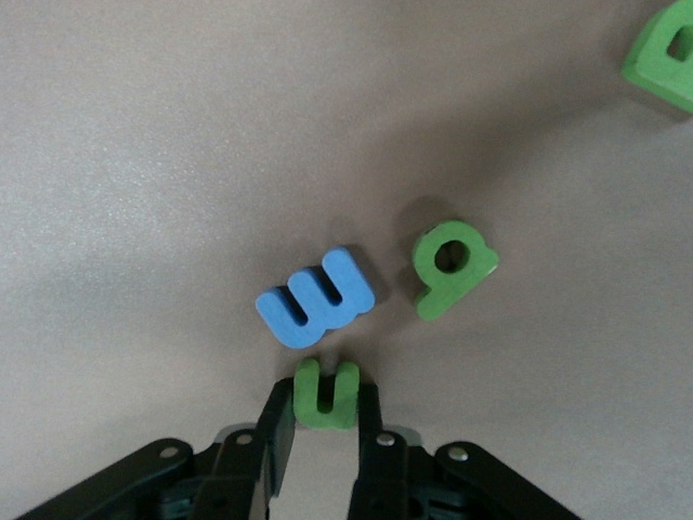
In three-dimensional space, how far apart are point <130, 21> and point <635, 403>?
Answer:
0.217 meters.
Of the two, point <130, 21> and point <253, 477>, which is closest to the camera?
Answer:
Point <253, 477>.
Which is closest to the camera between point <635, 403> and point <292, 72>?
Answer:
Point <292, 72>.
How far back from the lens is point <297, 258>?
Answer:
0.146 meters.
What is the direct line distance between point <292, 72> and point <253, 477>?
Answer:
0.116 meters.
the depth at point <547, 255>?
Answer:
0.143 meters.
Give the 3D distance separating point <160, 418> and point <297, 258>.
Answer:
0.084 meters.
Is point <160, 418> in excess of 0.067 meters from the lens? Return a boolean.
Answer:
True
